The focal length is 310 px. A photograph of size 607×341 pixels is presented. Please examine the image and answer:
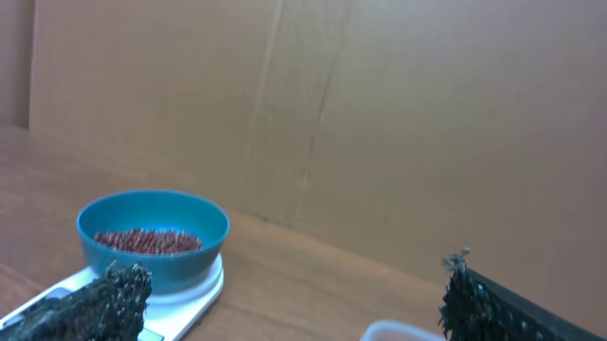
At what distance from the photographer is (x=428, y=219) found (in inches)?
22.60

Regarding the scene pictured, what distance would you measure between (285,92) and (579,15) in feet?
1.574

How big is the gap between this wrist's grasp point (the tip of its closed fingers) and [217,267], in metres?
0.350

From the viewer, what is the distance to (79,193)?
1.945 ft

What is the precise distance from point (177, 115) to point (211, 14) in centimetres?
22.9

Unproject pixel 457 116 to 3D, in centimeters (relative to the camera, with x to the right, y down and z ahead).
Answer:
(27.2, -9.2, 53.2)

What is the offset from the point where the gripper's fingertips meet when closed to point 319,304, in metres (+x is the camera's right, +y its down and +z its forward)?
(0.027, 0.163, 0.354)

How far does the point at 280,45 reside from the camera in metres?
0.606

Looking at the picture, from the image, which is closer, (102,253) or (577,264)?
(102,253)

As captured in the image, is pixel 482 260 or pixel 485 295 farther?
pixel 482 260

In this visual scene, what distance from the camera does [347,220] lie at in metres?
0.621

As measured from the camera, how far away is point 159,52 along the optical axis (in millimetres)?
691

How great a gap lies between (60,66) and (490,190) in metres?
1.031

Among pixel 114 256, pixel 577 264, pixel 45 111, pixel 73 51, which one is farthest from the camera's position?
pixel 45 111

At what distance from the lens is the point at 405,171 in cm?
57.3

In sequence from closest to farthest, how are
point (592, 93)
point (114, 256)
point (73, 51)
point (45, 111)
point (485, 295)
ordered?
point (485, 295)
point (114, 256)
point (592, 93)
point (73, 51)
point (45, 111)

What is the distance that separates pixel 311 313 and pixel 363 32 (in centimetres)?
47.6

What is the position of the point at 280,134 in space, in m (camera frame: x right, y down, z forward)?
(-0.043, -0.070, 0.636)

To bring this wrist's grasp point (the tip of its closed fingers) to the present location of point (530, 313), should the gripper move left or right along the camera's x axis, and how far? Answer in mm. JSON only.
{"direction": "right", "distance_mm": 49}

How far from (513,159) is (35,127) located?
3.787 ft

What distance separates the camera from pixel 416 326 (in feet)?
1.485

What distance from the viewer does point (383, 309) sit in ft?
1.547

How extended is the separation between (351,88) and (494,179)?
298 millimetres

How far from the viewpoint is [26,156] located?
698mm

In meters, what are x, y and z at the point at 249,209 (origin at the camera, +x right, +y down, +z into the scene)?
(-0.113, 0.091, 0.686)

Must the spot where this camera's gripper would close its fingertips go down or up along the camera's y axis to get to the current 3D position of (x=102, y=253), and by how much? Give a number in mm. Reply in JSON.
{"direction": "down", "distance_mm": 47}

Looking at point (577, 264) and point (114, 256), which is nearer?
point (114, 256)
